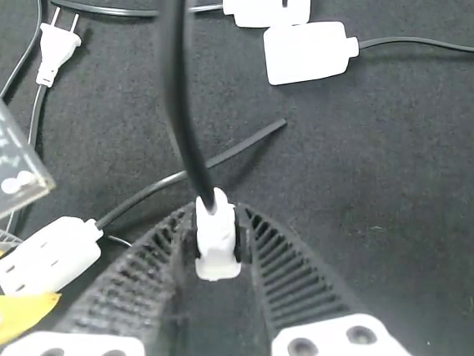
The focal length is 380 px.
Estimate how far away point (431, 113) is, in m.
0.22
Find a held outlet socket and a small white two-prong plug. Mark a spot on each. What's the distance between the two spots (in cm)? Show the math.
Held outlet socket: at (47, 255), depth ≈ 19.9 cm
Small white two-prong plug: at (214, 239), depth ≈ 11.8 cm
Offset in the image plane ≈ 9.6 cm
Depth offset = 19.9 - 11.8 = 8.1 cm
Distance = √(offset in the image plane² + depth offset²) = √(9.6² + 8.1²) = 12.6 cm
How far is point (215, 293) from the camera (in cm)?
20.6
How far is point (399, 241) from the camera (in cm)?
20.5
